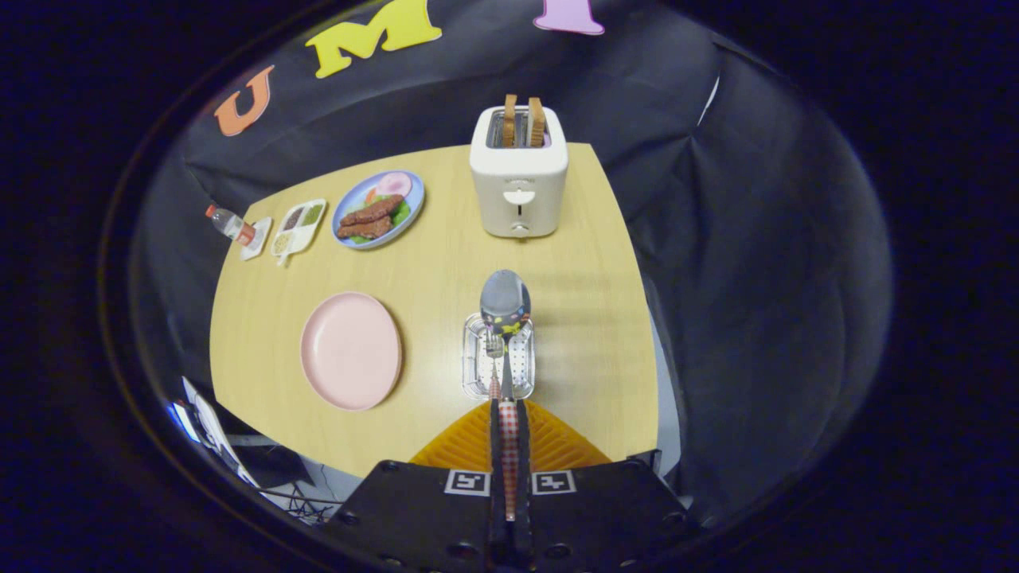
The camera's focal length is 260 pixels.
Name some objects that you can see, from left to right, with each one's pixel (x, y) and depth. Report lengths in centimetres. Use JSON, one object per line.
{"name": "pink plate", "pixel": [350, 351], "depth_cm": 34.1}
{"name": "blue plate", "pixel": [356, 196], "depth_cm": 44.2}
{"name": "brown cooked meat", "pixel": [374, 229], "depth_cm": 38.9}
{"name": "brown cooked meat", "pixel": [380, 209], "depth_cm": 40.4}
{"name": "white toaster", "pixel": [519, 188], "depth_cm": 29.8}
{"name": "bread slice", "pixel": [536, 117], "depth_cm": 26.1}

